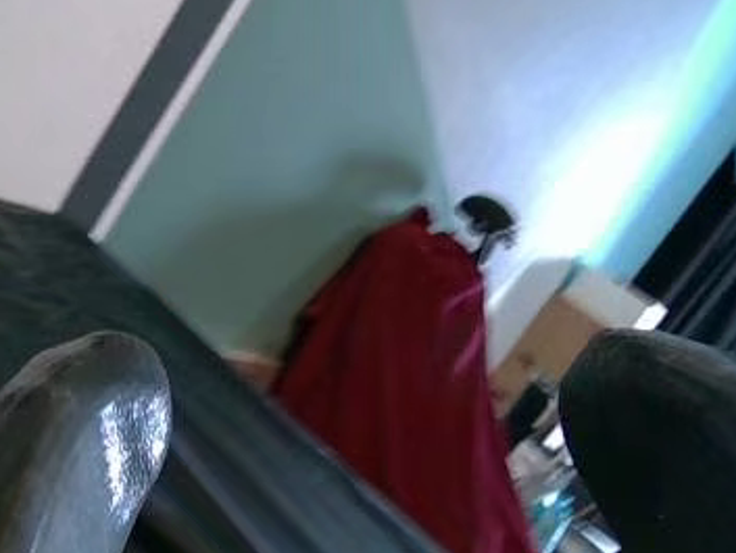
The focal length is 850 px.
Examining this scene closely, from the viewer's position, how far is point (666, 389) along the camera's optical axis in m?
0.09

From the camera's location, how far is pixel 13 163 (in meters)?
0.79

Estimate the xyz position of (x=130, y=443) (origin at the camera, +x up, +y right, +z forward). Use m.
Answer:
(-0.017, -0.024, 0.084)

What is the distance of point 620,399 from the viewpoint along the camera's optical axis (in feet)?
0.30

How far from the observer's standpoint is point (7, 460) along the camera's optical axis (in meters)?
0.06

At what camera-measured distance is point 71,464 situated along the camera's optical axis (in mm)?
68

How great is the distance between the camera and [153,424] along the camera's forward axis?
9.3cm

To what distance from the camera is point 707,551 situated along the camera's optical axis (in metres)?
0.07

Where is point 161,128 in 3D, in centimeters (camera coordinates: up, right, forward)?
(15.7, -22.1, 91.9)

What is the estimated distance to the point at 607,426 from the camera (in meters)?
0.09

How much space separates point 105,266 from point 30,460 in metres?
0.81

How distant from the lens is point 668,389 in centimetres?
8.4

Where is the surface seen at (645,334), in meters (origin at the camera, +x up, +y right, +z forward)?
(-0.006, 0.030, 0.095)
